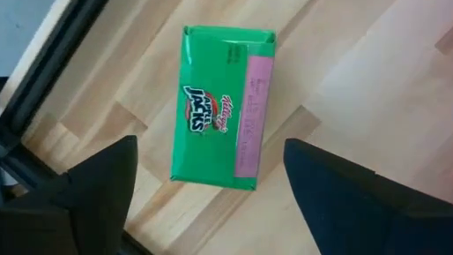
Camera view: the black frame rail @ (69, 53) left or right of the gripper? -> left
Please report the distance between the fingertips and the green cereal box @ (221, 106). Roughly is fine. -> roughly 2 cm
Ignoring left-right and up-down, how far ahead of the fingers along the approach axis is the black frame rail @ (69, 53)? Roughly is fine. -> roughly 16 cm
